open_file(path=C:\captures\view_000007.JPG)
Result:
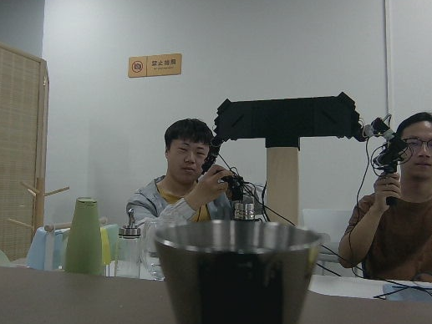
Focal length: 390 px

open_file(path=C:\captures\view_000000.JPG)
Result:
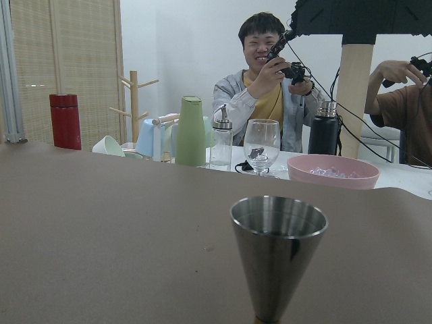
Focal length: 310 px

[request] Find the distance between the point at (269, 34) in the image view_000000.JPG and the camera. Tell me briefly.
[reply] Roughly 4.2 feet from the viewpoint.
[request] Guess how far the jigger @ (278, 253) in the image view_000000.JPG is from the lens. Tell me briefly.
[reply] Somewhere near 0.4 feet.
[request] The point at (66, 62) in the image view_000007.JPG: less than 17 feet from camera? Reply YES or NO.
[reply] YES
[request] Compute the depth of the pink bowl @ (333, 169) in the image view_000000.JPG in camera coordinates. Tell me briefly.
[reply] Approximately 2.5 feet.
